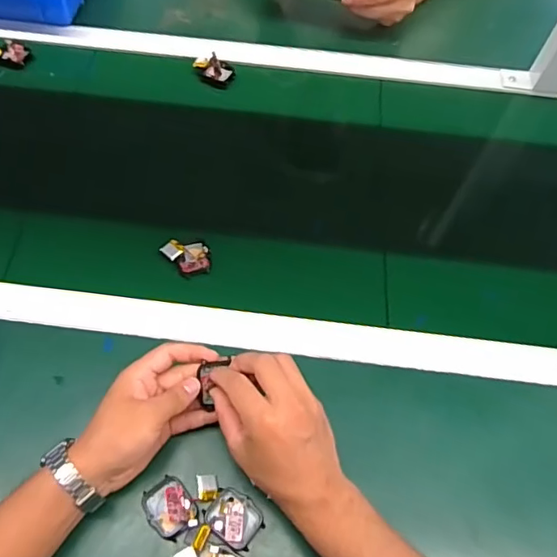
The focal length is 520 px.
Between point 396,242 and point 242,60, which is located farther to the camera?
point 396,242

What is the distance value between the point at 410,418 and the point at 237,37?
0.615m

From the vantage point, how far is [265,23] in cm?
82.8

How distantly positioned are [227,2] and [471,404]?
67.3cm

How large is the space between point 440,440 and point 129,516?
0.948ft

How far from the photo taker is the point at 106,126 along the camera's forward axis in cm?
76.3

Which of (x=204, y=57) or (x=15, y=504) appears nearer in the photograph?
(x=15, y=504)

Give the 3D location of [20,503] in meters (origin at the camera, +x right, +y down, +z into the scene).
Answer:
(-0.191, 0.167, 0.366)

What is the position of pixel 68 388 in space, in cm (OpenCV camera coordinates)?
(-20.0, 10.5, 48.0)

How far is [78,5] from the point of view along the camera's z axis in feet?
2.434

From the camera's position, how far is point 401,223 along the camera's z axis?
1048 mm

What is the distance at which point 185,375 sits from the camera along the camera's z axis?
0.445 meters

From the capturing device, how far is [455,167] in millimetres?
962

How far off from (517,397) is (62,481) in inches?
16.46

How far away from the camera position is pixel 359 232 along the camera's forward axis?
107.5 centimetres

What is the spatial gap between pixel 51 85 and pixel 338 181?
0.545m

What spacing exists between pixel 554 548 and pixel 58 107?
763 millimetres

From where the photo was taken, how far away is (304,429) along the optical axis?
15.35 inches

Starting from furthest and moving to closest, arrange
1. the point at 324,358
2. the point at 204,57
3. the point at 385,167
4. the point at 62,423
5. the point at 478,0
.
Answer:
the point at 385,167, the point at 478,0, the point at 204,57, the point at 324,358, the point at 62,423

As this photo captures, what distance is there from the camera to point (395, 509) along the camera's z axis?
461 mm

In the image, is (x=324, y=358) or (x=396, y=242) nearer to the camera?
(x=324, y=358)

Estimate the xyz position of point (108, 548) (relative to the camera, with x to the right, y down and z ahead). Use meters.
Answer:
(-0.140, 0.222, 0.411)

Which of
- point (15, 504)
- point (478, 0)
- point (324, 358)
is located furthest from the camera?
point (478, 0)
